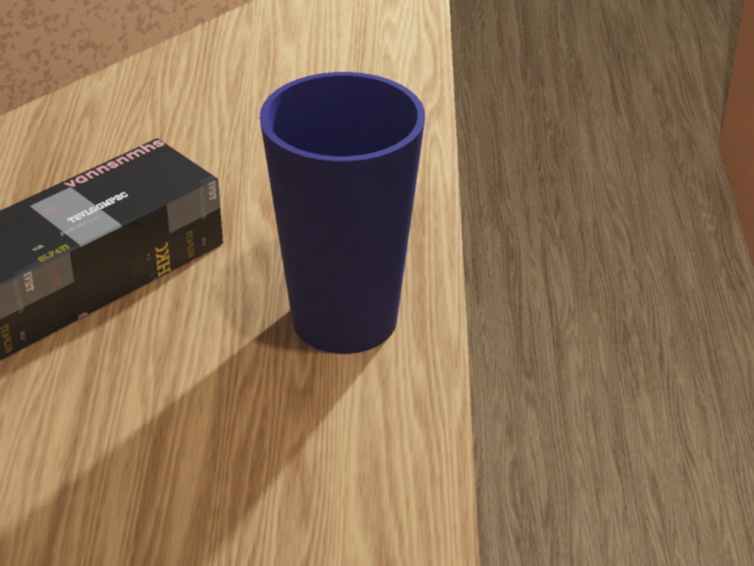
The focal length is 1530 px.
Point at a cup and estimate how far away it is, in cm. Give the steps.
Pixel: (343, 202)
Edge pixels: (335, 71), (379, 344)
Apparent size = √((379 − 335)² + (344 − 71)²) = 277 px
True size ≈ 11.6 cm
Depth = focal length × true size / apparent size = 1530 × 11.6 / 277 = 64.1 cm
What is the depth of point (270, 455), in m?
0.598
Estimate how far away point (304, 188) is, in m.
0.586
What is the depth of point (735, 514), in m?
1.836
